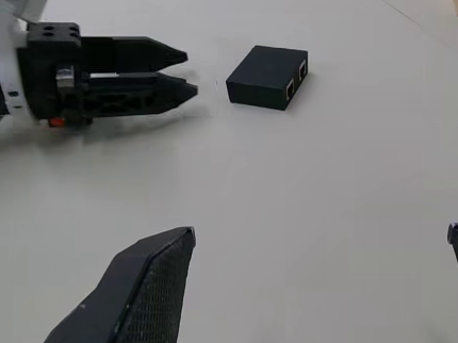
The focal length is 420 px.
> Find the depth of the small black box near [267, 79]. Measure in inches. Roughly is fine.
12 in.
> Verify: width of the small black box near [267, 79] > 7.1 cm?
Nope.
